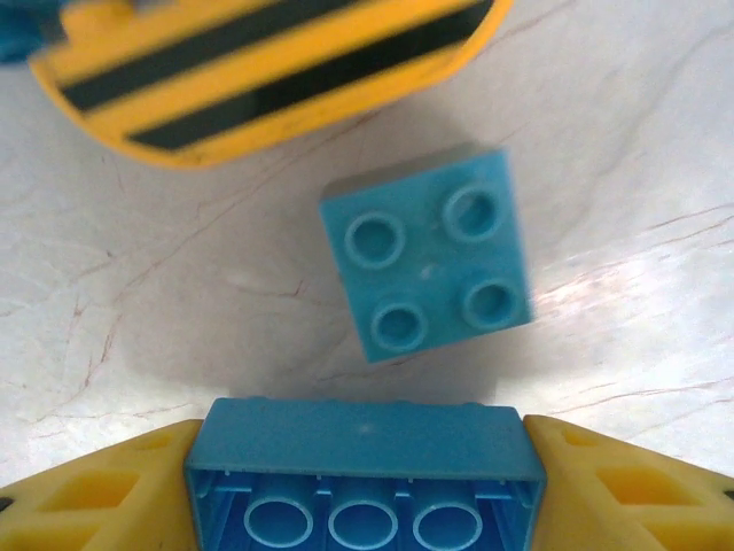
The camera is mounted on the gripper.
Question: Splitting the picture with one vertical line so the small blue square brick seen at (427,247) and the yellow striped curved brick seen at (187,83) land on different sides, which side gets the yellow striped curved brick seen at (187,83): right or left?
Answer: left

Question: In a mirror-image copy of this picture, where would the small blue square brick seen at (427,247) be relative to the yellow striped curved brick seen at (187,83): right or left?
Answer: left

